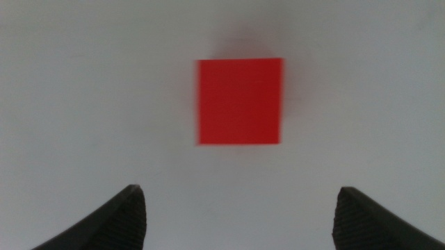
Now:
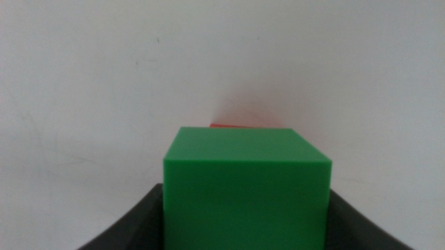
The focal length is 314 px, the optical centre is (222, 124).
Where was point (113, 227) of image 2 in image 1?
on the gripper
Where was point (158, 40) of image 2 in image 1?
out of view
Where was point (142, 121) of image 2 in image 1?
out of view
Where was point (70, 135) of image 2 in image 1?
out of view
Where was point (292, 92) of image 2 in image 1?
out of view
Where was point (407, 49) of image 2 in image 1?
out of view
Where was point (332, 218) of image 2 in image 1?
on the gripper
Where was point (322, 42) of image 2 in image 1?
out of view
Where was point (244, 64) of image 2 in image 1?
out of view
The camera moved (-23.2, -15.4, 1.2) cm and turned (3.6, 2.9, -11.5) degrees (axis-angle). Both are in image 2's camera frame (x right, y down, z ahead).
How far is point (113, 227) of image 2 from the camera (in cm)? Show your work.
Match in image 1: it moves with the camera, so can't triangulate
Depth by eye ≈ 8.4 cm
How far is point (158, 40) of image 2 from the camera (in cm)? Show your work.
Match in image 1: out of view, so can't triangulate
Depth by eye ≈ 20.3 cm
